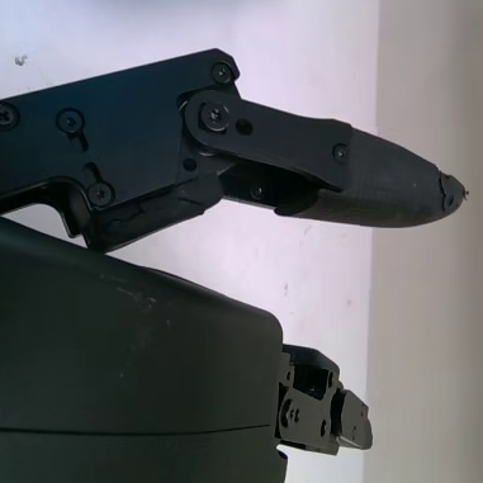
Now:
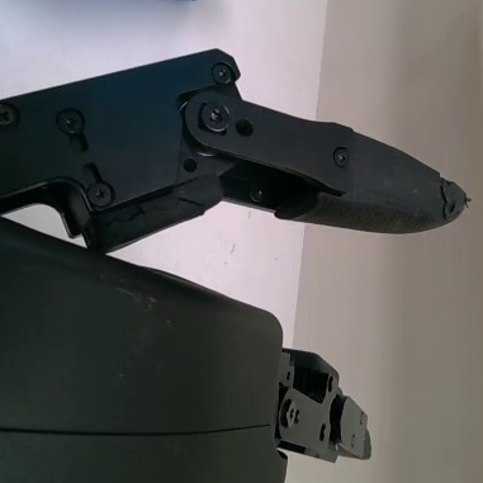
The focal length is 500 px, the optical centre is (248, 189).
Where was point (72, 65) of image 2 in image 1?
[137, 51]
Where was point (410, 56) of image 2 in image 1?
[471, 11]
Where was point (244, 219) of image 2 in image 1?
hidden
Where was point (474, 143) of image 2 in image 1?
out of view
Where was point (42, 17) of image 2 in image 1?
[104, 2]
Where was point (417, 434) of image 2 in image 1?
out of view
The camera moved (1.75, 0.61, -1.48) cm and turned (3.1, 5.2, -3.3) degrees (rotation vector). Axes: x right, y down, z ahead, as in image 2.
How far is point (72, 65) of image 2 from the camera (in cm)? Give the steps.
In image 1: (137, 51)
Lens distortion: small
Without the rotation = (137, 51) rotated by (-3.1, -5.2, 3.3) degrees = (98, 69)
Disparity in x = 98 − 72 = 26 px
Pixels from centre = 98 − 248 = -150 px
Depth = (focal length × move right − pixels from centre × move ahead) / disparity = (500 × 1.75 − (-150) × (-1.48)) / 26 = (875 − 222) / 26 = 653 / 26 = 25.1 cm
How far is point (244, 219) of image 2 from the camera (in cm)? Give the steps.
In image 1: hidden, so can't triangulate
Depth by eye ≈ 41.4 cm
